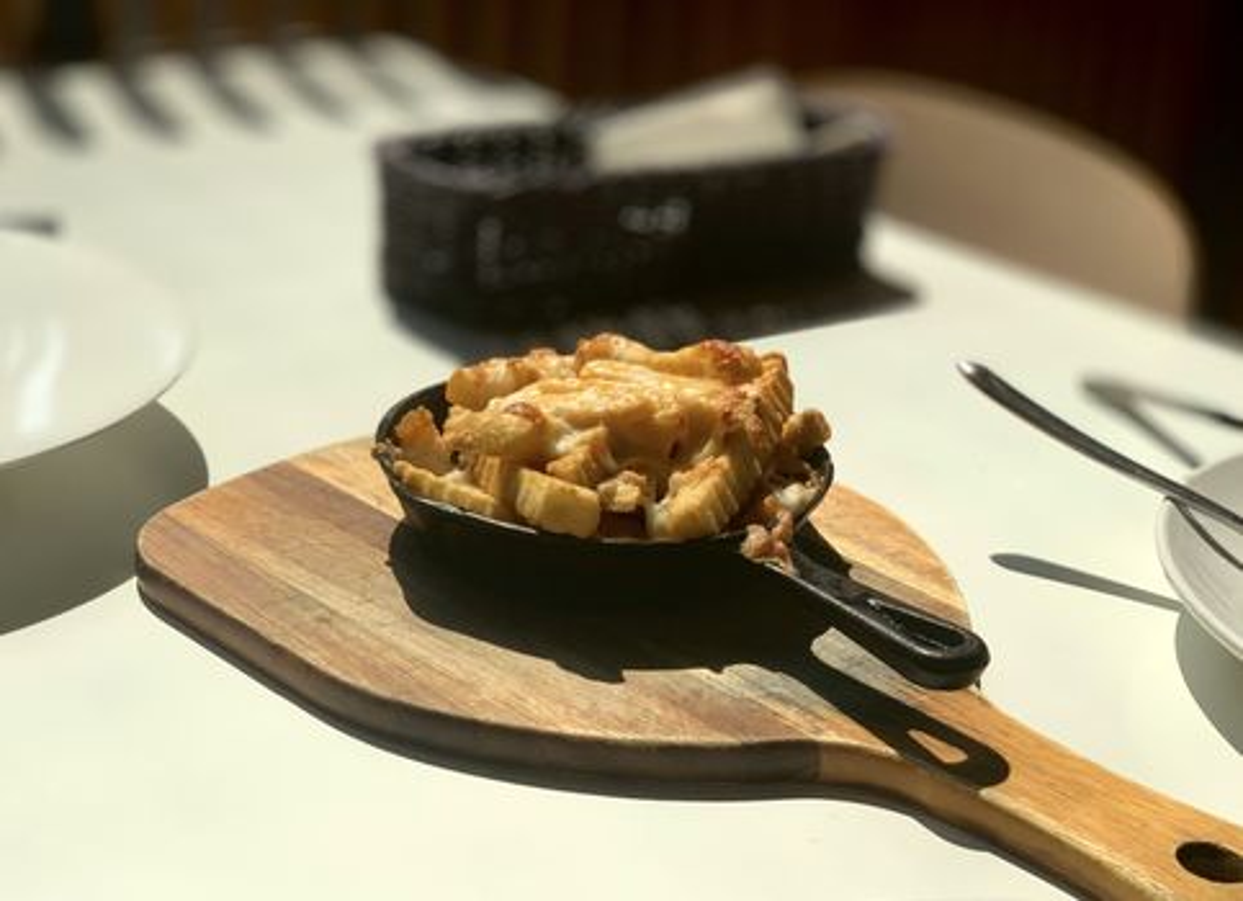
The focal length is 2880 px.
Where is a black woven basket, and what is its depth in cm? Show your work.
Position in the image: (608, 225)
Opposite edges: (387, 235), (865, 209)
Apparent size = sqrt((865 - 387)^2 + (235 - 209)^2) = 479 px
True size: about 24.6 cm
Distance = focal length * true size / apparent size = 2880 * 24.6 / 479 = 147.9 cm
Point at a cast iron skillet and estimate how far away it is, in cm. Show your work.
Position in the image: (685, 570)
Opposite edges: (392, 487), (984, 647)
Apparent size = sqrt((984 - 392)^2 + (647 - 487)^2) = 613 px
True size: about 20.7 cm
Distance = focal length * true size / apparent size = 2880 * 20.7 / 613 = 97.3 cm
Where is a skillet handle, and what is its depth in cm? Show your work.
Position in the image: (886, 621)
Opposite edges: (763, 565), (976, 678)
Apparent size = sqrt((976 - 763)^2 + (678 - 565)^2) = 241 px
True size: about 7.8 cm
Distance = focal length * true size / apparent size = 2880 * 7.8 / 241 = 93.2 cm
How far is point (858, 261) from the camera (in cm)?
160.8
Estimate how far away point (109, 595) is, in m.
1.047
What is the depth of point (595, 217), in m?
1.457
